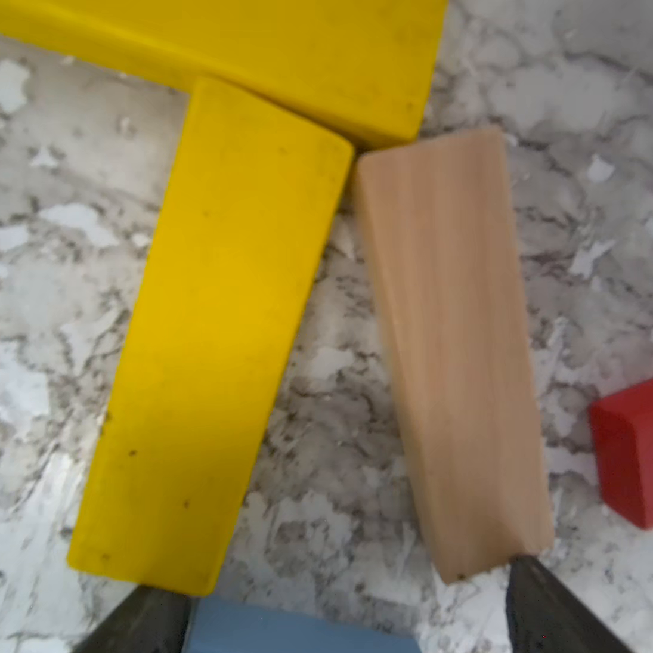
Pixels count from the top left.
* **L/R of the tan bar at (450, 353) w.r.t. gripper:** right
* **TCP to the tan bar at (450, 353) along tool axis (mm):** 12
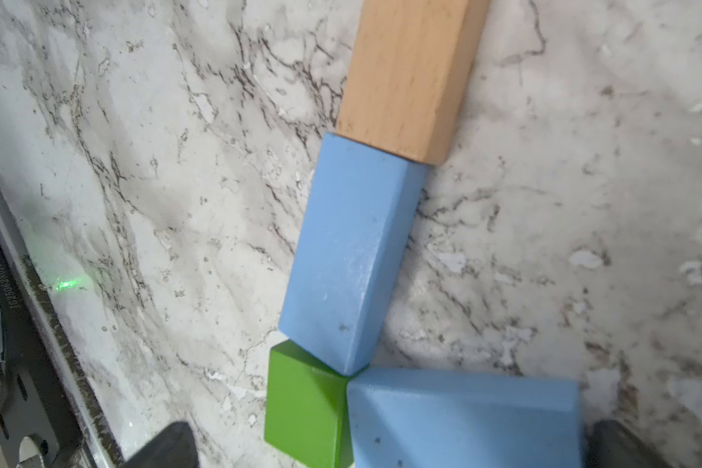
* **L/R of the green cube w.r.t. gripper:** left
* **TCP to the green cube along tool axis (mm):** 23
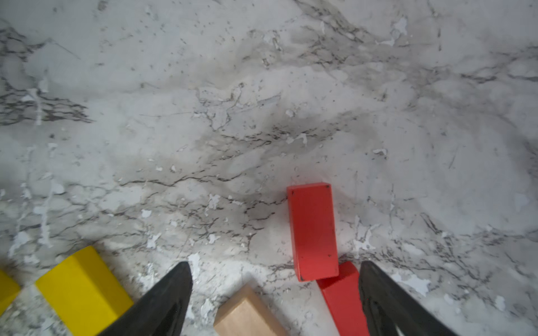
* **L/R of the loose tan bar at (247, 314) w.r.t. gripper:** left
* **TCP to the loose tan bar at (247, 314) along tool axis (mm):** 9
